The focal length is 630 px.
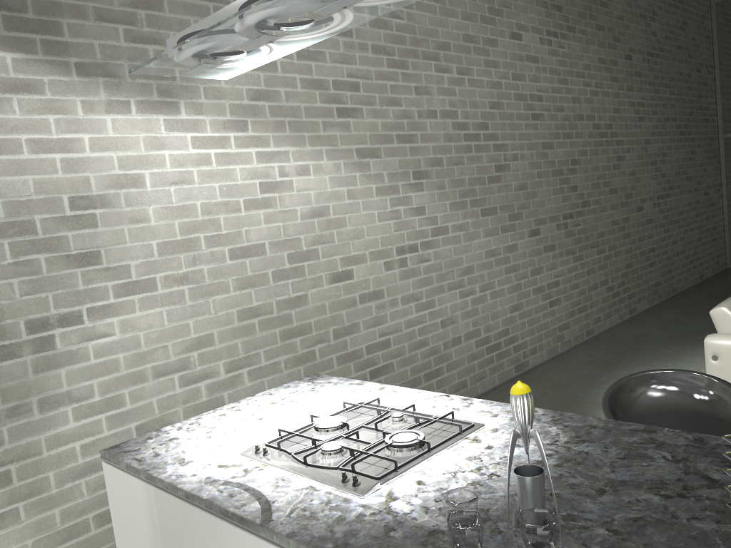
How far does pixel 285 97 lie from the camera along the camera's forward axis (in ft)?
12.4

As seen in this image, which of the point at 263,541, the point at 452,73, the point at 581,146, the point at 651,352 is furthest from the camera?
the point at 581,146

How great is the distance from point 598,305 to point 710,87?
4858 millimetres

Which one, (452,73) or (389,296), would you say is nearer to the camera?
(389,296)

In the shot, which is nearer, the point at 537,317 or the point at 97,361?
the point at 97,361

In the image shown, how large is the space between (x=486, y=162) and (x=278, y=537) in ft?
14.3

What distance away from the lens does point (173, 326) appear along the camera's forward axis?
3.26 meters

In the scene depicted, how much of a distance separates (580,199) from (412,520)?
18.5ft

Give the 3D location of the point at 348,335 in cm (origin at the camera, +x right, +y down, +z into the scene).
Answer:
(-11, 40, 413)

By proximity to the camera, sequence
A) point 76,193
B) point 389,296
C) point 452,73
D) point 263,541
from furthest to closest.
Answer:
1. point 452,73
2. point 389,296
3. point 76,193
4. point 263,541

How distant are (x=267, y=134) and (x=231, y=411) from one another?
195cm

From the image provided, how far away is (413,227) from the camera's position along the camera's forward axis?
15.1 ft

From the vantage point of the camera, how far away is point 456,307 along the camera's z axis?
4.95m

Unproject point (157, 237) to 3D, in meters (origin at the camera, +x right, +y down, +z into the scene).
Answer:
(-1.05, -0.19, 3.20)

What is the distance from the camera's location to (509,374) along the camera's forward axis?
5469 mm

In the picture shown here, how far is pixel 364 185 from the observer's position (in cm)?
425

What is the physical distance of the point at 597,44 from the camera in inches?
265

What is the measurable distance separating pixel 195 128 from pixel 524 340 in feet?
11.6

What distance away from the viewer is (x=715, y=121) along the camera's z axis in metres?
9.51

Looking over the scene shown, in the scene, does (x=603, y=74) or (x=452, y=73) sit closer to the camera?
(x=452, y=73)

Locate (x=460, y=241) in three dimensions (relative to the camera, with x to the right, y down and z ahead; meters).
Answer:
(0.75, -0.26, 4.99)

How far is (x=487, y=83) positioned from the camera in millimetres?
5284

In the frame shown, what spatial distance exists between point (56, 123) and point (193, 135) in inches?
27.4
